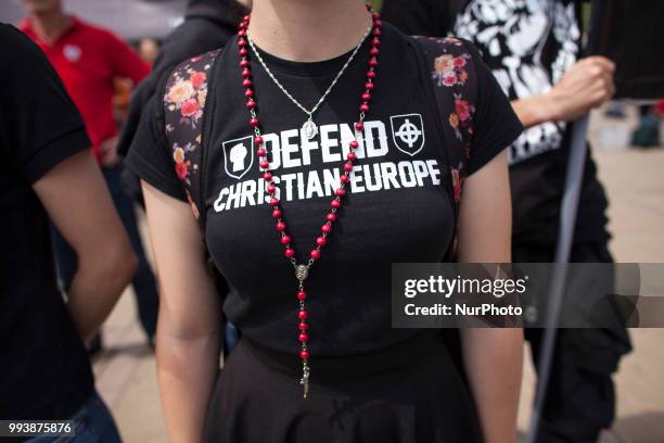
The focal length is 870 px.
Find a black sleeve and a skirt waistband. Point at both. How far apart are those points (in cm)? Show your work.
Black sleeve: at (490, 117), depth ≈ 99.3 cm
Skirt waistband: at (355, 362), depth ≈ 99.5 cm
Gap across the image ≈ 32.0 cm
Depth gap = 99.5 - 99.3 = 0.2 cm
Total distance = √(gap across the image² + depth gap²) = √(32.0² + 0.2²) = 32.0 cm
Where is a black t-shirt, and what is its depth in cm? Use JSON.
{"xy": [306, 180], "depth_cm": 96.4}
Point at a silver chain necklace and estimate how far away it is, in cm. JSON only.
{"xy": [309, 122], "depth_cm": 97.3}
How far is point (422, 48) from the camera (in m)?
1.015
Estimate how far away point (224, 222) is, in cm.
95.9
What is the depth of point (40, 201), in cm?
106.9
